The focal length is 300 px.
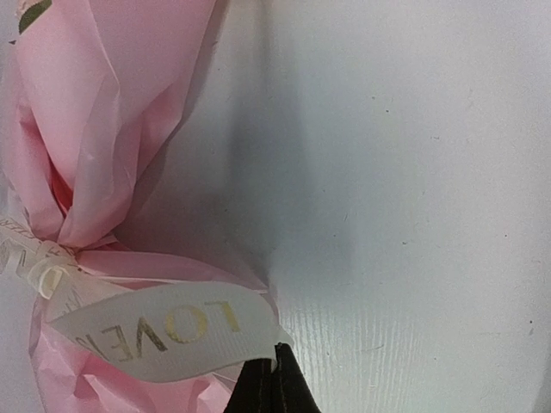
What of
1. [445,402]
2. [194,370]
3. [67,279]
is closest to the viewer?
[194,370]

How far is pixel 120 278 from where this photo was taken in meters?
0.135

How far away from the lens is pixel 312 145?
0.190 m

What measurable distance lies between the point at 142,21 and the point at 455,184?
212 mm

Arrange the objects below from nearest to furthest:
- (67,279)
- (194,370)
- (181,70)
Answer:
(194,370) < (67,279) < (181,70)

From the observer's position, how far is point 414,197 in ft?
0.604

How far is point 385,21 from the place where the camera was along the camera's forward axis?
19.2 centimetres

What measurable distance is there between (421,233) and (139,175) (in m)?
0.197

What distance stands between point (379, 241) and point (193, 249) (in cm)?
12.2

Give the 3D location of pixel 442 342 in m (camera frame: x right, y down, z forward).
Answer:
(0.126, 0.099, 0.176)

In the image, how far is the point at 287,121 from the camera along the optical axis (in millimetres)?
192

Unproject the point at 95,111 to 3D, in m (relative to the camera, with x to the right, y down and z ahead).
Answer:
(-0.072, -0.040, 0.105)

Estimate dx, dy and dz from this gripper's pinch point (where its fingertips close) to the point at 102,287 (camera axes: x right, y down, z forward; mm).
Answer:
(-82, -12, 30)

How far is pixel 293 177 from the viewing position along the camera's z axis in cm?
18.9

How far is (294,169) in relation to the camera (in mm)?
190

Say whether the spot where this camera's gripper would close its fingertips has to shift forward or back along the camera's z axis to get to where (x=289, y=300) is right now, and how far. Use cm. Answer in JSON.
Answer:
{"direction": "forward", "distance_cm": 9.1}

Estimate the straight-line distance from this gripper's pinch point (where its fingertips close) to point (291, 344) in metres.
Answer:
0.099

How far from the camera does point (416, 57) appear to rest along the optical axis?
189mm

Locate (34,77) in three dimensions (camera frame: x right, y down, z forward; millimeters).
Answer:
(-112, -62, 102)

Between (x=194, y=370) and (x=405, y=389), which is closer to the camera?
(x=194, y=370)

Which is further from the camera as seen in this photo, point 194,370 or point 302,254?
point 302,254

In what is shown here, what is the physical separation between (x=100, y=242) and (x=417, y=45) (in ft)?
0.867

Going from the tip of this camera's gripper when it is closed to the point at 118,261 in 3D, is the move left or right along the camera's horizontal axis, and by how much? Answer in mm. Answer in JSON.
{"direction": "left", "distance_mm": 82}

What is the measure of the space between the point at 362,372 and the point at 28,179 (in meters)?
0.243

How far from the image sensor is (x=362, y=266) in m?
0.184

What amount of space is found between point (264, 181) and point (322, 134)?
49 mm

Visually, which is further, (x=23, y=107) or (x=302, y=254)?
(x=302, y=254)
